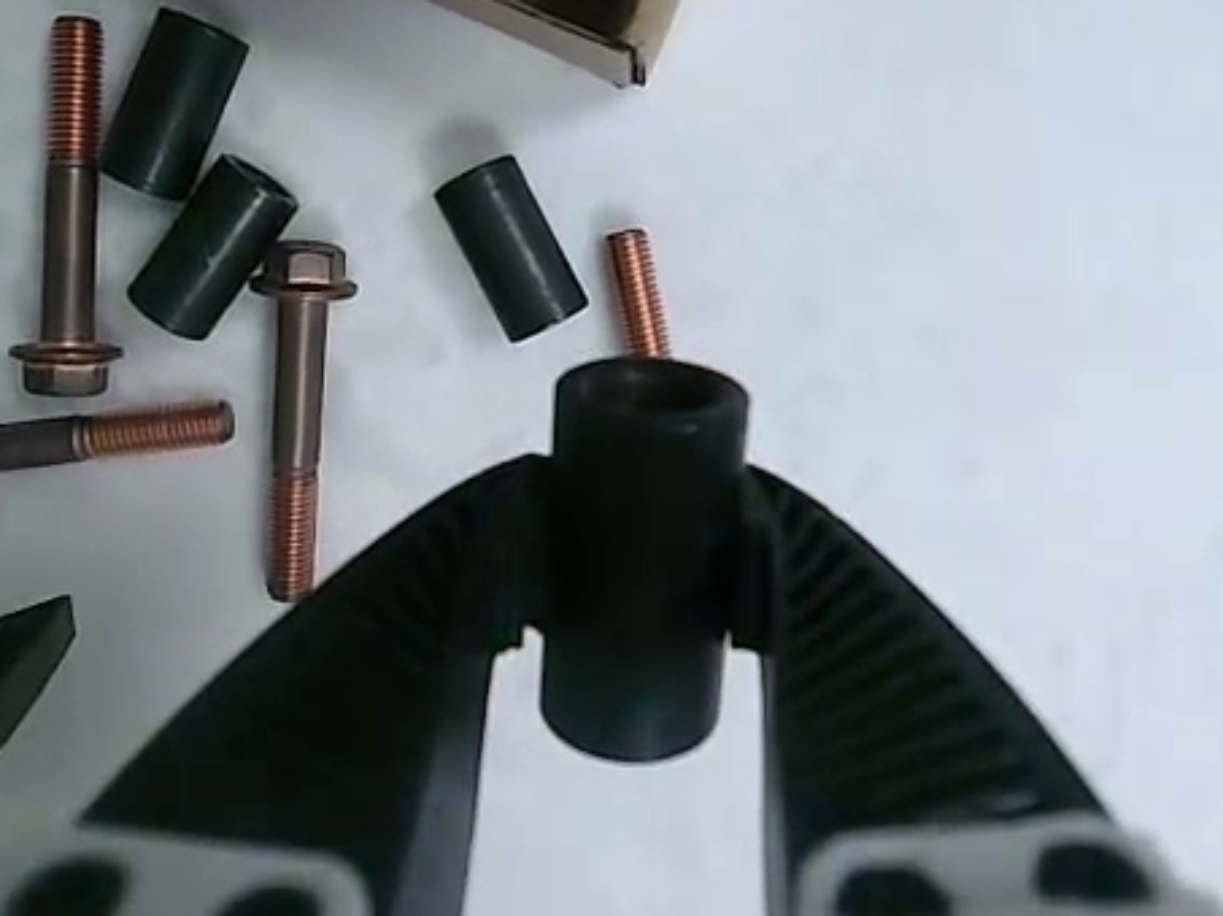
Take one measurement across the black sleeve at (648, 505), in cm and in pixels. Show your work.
Actual span ≈ 4.6 cm
Opposite edges: (629, 763), (659, 356)
Span in pixels = sqrt((659 - 629)^2 + (763 - 356)^2) = 408 px
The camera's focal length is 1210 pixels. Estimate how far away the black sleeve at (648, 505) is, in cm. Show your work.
Depth = focal length * actual span / span in pixels = 1210 * 4.6 / 408 = 13.6 cm
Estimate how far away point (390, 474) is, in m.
0.26
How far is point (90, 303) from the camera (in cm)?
24.4
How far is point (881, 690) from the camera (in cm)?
10.0
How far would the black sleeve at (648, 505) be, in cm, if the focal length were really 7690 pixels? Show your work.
Depth = focal length * actual span / span in pixels = 7690 * 4.6 / 408 = 86.7 cm
